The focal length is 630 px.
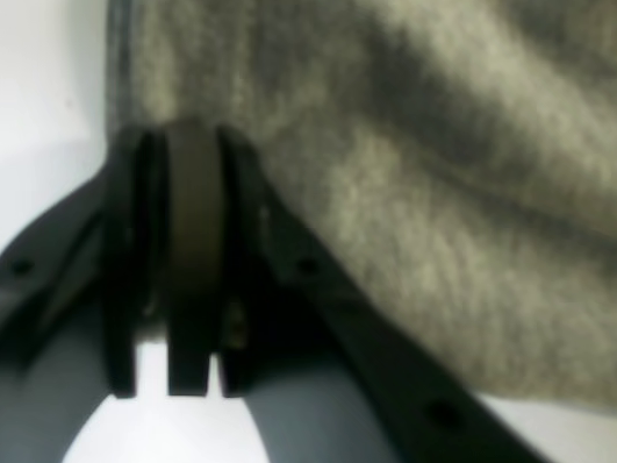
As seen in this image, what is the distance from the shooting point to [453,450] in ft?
0.206

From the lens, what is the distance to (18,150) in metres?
0.103

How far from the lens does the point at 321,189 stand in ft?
0.409

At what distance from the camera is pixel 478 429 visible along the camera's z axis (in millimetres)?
66

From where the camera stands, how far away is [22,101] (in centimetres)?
10.2

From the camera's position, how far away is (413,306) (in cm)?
13.0

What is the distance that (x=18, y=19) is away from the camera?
0.326 ft

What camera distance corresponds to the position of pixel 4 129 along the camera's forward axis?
103mm
